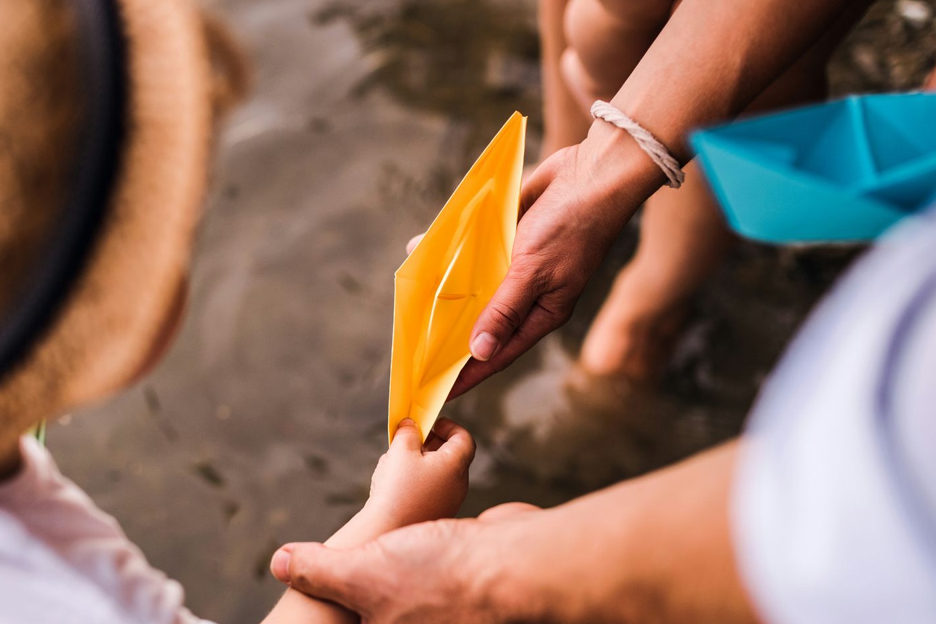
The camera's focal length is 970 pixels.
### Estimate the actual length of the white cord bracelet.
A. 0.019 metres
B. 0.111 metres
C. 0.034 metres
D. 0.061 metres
D

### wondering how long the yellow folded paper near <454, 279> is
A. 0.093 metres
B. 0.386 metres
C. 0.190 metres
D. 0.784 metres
C

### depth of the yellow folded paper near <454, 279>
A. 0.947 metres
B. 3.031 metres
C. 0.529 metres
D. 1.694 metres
C

